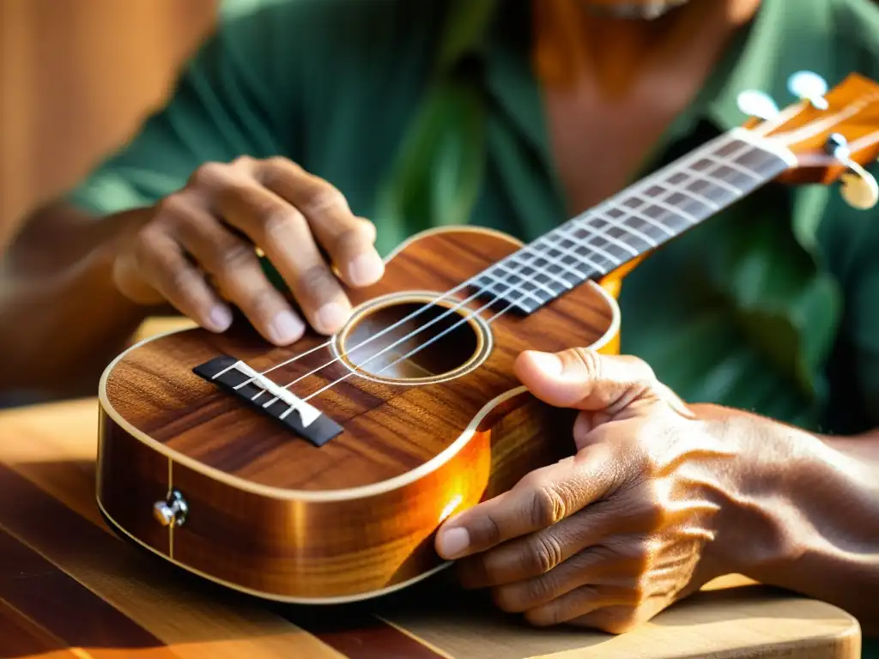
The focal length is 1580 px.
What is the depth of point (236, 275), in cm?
82.3
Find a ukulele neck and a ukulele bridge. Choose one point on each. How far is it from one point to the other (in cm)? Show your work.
Ukulele neck: at (634, 221), depth ≈ 89.9 cm
Ukulele bridge: at (268, 399), depth ≈ 75.2 cm
Offset across the image ≈ 21.5 cm
Depth offset = 89.9 − 75.2 = 14.7 cm
Straight-line distance = √(offset across the image² + depth offset²) = √(21.5² + 14.7²) = 26.0 cm
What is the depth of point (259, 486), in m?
0.699
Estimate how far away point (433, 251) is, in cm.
89.5
